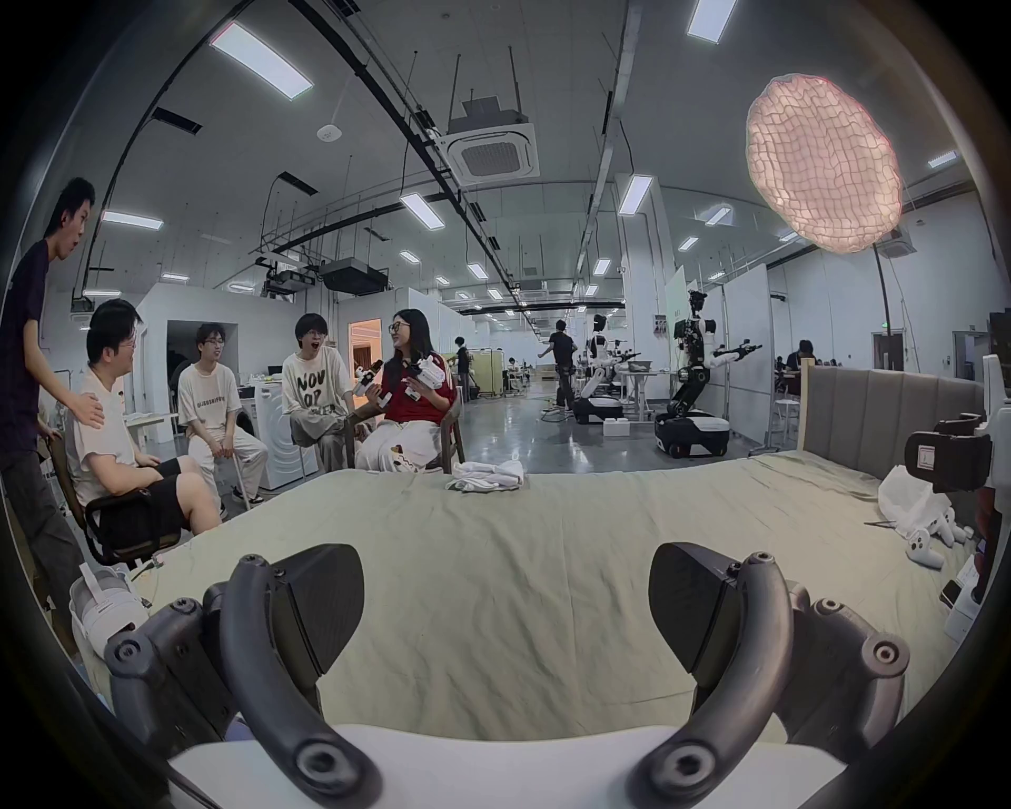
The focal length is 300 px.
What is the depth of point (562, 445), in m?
3.195
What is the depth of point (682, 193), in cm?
498.8
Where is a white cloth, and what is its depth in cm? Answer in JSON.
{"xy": [472, 476], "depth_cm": 89.4}
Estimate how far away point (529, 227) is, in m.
6.698
